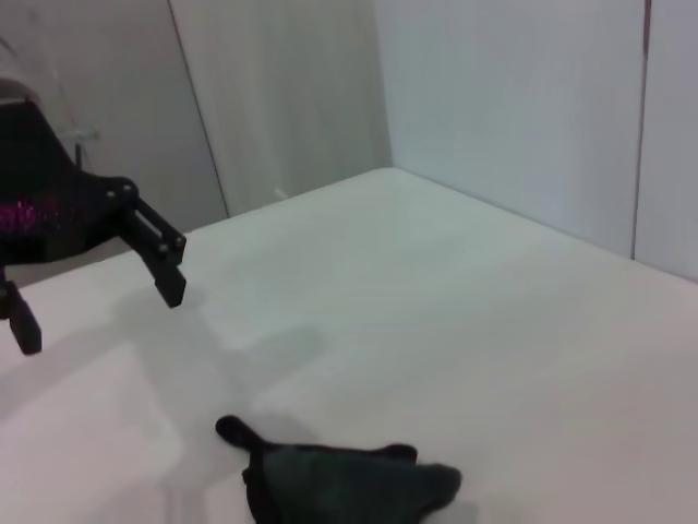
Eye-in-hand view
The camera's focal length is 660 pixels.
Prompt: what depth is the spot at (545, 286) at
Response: 0.588 m

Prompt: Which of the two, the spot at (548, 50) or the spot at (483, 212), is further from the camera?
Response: the spot at (483, 212)

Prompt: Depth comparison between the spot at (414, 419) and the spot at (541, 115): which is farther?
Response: the spot at (541, 115)

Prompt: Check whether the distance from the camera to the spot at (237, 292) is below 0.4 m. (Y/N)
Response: N

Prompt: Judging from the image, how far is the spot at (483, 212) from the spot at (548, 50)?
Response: 0.196 m

